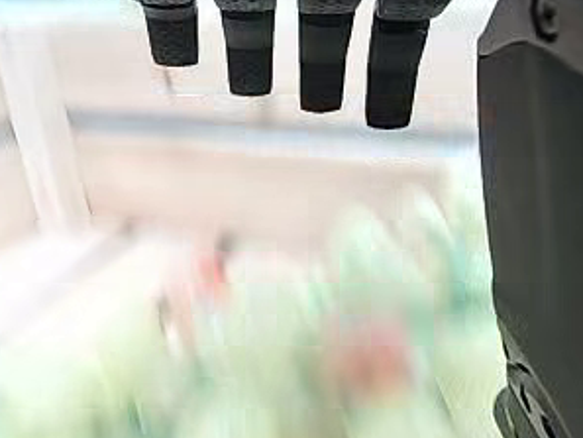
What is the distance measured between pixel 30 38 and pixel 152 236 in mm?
132

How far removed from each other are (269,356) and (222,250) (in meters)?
0.174

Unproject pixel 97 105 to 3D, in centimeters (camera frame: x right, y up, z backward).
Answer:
(-11.3, 6.7, -33.6)

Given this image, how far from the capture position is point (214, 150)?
1.059ft

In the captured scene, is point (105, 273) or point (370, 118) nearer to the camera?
point (370, 118)

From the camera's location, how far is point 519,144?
0.069m

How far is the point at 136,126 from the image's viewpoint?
0.334 m

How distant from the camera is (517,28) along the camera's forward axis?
0.063m

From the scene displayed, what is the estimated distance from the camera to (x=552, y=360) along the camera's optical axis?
75mm

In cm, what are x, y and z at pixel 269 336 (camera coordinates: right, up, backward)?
(-0.6, -3.2, -16.9)

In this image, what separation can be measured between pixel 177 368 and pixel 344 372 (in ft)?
0.146

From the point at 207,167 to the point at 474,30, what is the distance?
164 mm

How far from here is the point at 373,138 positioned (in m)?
0.284

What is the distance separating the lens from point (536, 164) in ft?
0.217

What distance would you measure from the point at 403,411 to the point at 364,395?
10 mm

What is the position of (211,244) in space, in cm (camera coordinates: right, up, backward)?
(-4.6, -1.3, -34.1)

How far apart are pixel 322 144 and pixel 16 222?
192mm

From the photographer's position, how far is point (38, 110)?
0.332m

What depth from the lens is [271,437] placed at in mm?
150
